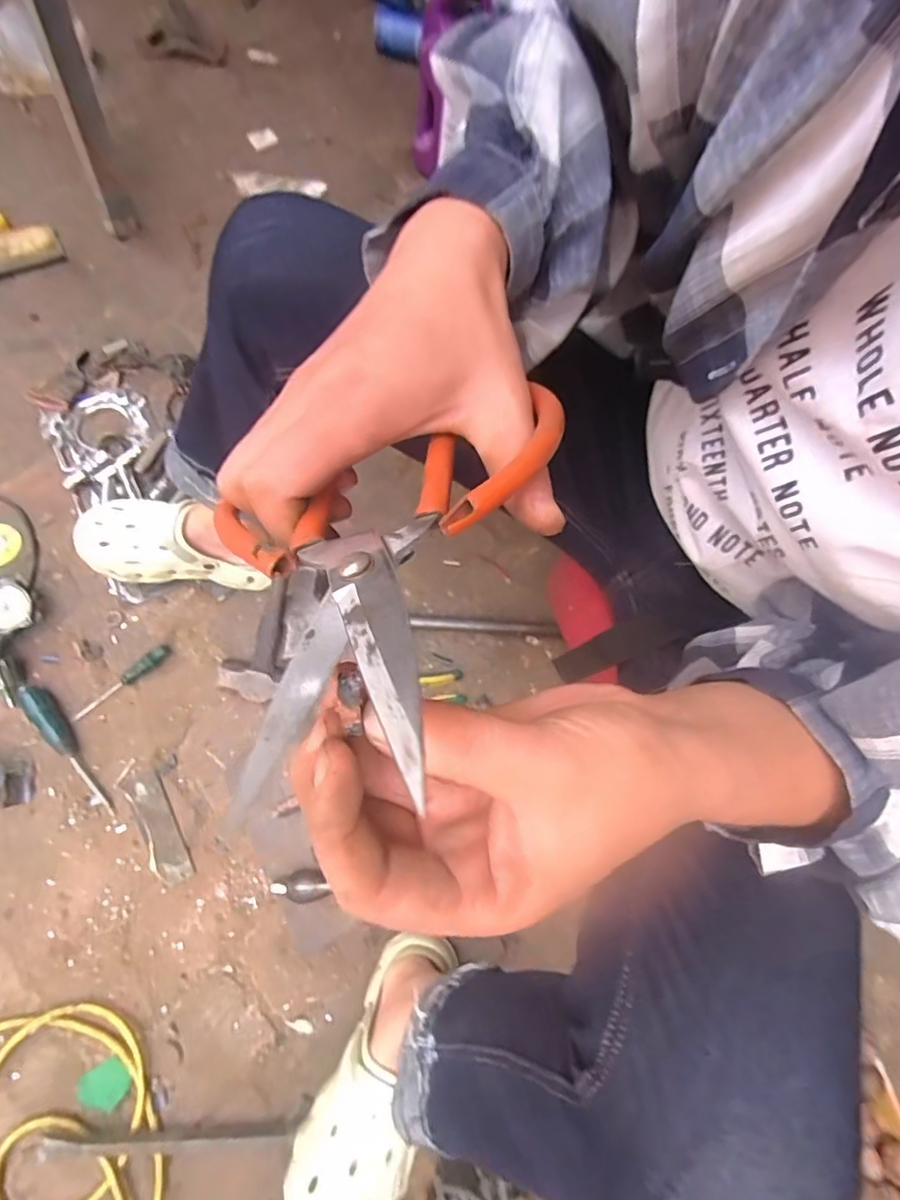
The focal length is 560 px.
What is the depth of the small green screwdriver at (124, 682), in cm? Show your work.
Edges: (71, 720), (171, 647)
Actual size parallel to the image plane ≈ 15.8 cm
Apparent size = √((171 - 71)² + (720 - 647)²) = 124 px
Distance = focal length · actual size / apparent size = 560 · 15.8 / 124 = 71.4 cm
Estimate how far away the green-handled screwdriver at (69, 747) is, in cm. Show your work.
Edges: (17, 689), (115, 814)
Actual size parallel to the image plane ≈ 19.3 cm
Apparent size = √((115 - 17)² + (814 - 689)²) = 159 px
Distance = focal length · actual size / apparent size = 560 · 19.3 / 159 = 68.0 cm
